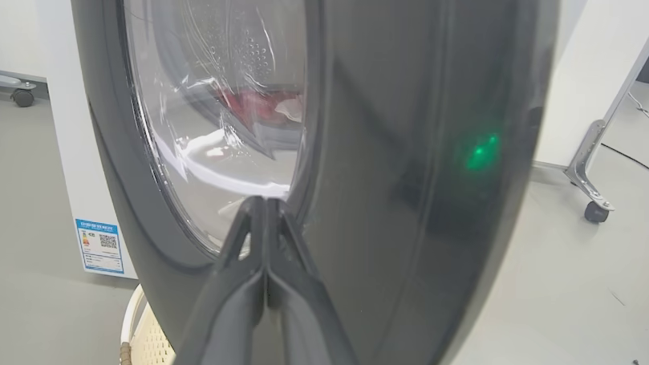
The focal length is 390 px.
<question>Judging from the image, how far is the point at (546, 358) from the point at (582, 215)? Answer in cm. Leave out the unit.</question>
<answer>60.8</answer>
<question>What is the distance between the camera and the point at (546, 358)? Answer in cm. Leave out the unit.</question>
<answer>71.1</answer>
<question>i need the depth for the point at (557, 143)
Answer in cm. Leave out the unit.</question>
<answer>119.7</answer>
<question>Need the farther of the point at (560, 196) and the point at (35, 294) from the camera.</question>
<answer>point at (560, 196)</answer>
